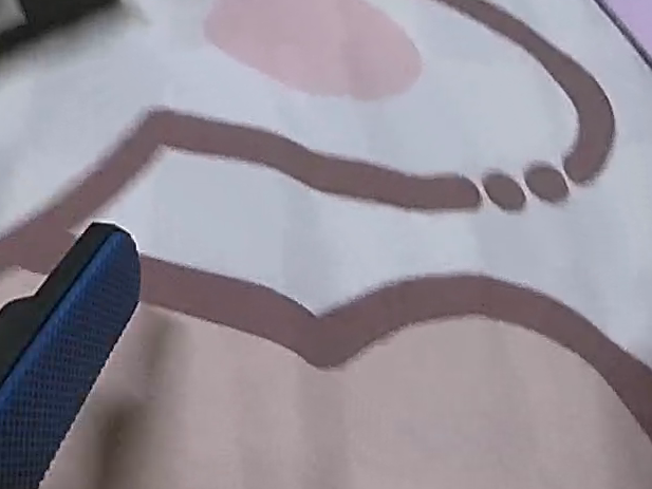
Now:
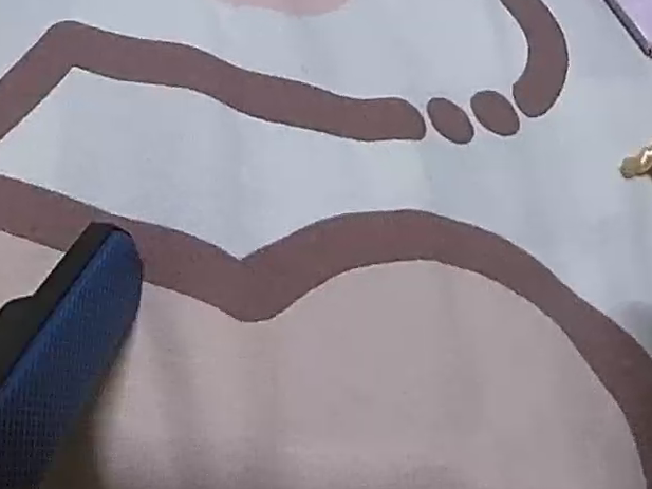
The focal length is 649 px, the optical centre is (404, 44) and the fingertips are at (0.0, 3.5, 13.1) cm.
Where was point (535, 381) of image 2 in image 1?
[575, 422]
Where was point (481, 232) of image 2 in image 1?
[529, 291]
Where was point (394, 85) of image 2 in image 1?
[452, 160]
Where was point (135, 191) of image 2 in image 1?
[220, 254]
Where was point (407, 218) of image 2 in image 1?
[462, 279]
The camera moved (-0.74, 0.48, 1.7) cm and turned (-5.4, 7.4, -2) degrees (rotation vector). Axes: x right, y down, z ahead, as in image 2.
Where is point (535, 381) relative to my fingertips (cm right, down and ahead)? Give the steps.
Same point in image 1: (575, 422)
Lens distortion: too large to triangulate
Depth by eye ~ 11.1 cm
Right of the camera ~ 2.5 cm
Down from the camera ~ 6.5 cm
Offset = (right, down, depth) - fingertips = (2.5, 6.5, 11.1) - (0.0, 3.5, 13.1) = (2.5, 3.0, -2.0) cm
Between the fingers? no
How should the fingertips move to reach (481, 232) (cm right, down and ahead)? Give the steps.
Same point in image 1: (529, 291)
Lens distortion: too large to triangulate
Depth by eye ~ 13.0 cm
Right of the camera = (x - centre x) * depth / focal length = (481 - 404) * 13.0 / 649 = 1.5 cm
Down from the camera = (y - centre y) * depth / focal length = (232 - 44) * 13.0 / 649 = 3.8 cm
Offset = (right, down, depth) - fingertips = (1.5, 3.8, 13.0) - (0.0, 3.5, 13.1) = (1.5, 0.3, -0.1) cm
Between the fingers? yes
